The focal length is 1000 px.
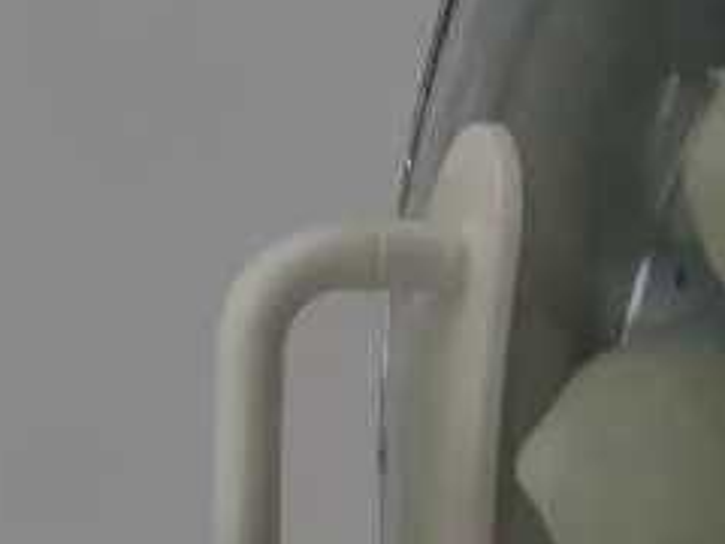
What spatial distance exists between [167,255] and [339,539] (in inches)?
7.32

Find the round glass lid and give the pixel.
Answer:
[575,7]

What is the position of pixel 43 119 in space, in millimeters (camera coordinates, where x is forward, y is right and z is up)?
(489, -161, 77)

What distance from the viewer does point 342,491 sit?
550 millimetres

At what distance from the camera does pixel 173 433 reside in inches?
20.91

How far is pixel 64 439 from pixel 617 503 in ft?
1.107

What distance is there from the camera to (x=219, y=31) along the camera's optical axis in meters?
0.497

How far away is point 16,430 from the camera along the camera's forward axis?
51.5cm

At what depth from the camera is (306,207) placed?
0.524 meters

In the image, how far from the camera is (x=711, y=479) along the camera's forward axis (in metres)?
0.278

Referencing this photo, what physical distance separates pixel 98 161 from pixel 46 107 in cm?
3.7

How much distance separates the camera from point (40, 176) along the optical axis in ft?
1.623

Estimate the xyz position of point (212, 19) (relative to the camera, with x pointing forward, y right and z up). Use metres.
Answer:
(0.496, -0.075, 0.124)

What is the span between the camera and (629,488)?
0.906 feet

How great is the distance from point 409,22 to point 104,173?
170mm
